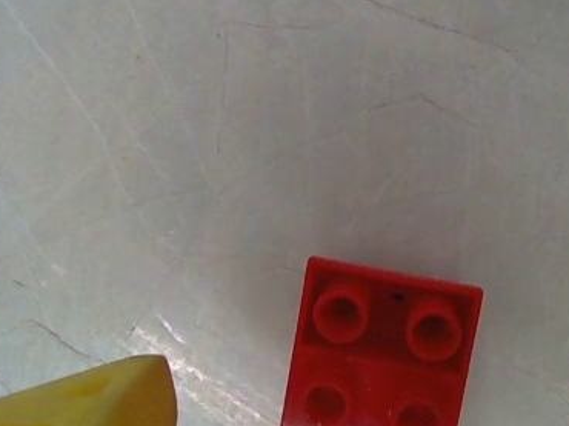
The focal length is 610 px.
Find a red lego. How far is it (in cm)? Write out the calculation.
Position in the image: (382, 349)
Edge pixels: (287, 390), (457, 420)
Size in pixels = √((457 - 287)² + (420 - 390)²) = 173 px
True size ≈ 3.1 cm
Depth = focal length · true size / size in pixels = 610 · 3.1 / 173 = 10.9 cm
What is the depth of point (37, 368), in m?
0.13
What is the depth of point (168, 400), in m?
0.09
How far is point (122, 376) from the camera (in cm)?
8.2
